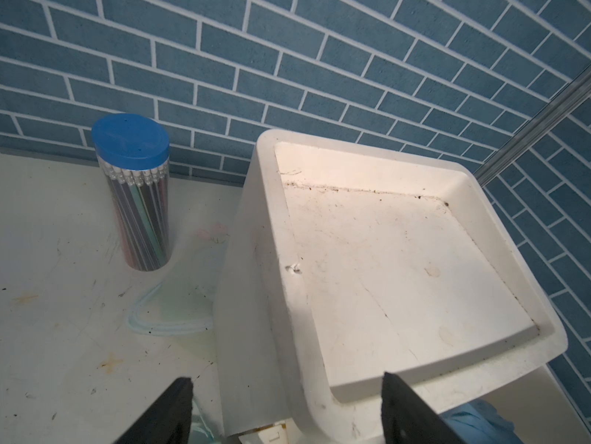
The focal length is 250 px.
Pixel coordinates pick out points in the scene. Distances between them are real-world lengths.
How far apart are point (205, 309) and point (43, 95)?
399 mm

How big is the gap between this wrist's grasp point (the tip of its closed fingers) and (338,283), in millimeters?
93

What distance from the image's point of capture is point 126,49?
364 mm

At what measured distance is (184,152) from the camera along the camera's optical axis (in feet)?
1.632

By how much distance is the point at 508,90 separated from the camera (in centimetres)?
55.0

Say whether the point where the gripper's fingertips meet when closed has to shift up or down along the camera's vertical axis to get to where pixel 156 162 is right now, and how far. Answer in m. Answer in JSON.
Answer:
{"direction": "up", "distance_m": 0.112}

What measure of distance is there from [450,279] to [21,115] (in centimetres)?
64.3

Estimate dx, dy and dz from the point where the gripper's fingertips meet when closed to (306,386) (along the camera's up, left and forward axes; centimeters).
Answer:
(-2.0, -0.9, 2.7)

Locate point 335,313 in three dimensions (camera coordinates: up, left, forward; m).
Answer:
(-0.057, -0.026, 0.161)

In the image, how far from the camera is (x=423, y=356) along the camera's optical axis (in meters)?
0.168

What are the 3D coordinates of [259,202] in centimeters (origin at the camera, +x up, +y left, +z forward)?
(1.2, 2.7, 18.0)

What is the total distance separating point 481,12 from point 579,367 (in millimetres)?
674

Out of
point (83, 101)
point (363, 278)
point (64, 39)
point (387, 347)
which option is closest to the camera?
point (387, 347)

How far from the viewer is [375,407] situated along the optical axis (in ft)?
0.425

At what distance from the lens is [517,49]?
1.601ft

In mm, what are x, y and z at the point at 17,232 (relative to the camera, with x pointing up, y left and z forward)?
(-14, 396, 335)

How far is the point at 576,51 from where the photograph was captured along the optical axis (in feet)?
1.692

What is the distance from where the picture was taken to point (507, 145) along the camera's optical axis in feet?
2.195

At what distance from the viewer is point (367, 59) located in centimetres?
44.2

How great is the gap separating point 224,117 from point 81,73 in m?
0.212

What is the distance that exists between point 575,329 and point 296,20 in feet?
2.582

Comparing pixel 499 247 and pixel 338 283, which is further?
pixel 499 247

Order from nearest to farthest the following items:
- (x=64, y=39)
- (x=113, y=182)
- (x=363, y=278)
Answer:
(x=363, y=278) → (x=113, y=182) → (x=64, y=39)

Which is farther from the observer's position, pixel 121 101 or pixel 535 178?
pixel 535 178

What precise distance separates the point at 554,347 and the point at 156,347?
42.3cm

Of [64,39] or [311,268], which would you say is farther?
[64,39]

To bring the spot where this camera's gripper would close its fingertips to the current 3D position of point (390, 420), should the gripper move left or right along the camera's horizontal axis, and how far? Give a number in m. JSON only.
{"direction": "right", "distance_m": 0.036}
